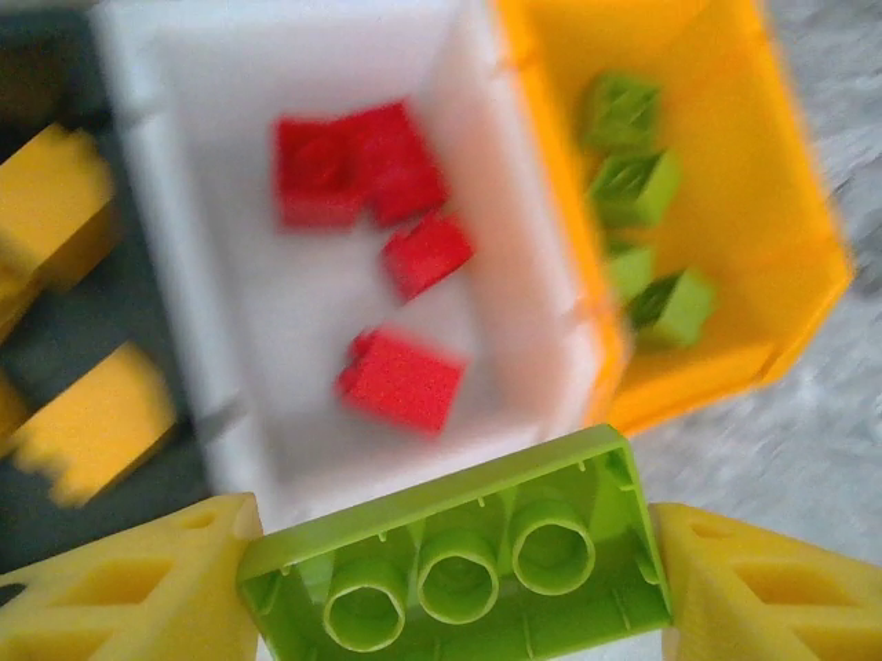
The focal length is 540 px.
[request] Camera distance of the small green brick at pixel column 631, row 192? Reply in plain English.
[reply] Around 25.0 cm.
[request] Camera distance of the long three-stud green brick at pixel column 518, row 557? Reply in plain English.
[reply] Around 8.7 cm.
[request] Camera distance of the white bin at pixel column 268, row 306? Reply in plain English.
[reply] Around 22.6 cm.
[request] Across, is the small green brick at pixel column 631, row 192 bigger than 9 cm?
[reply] No
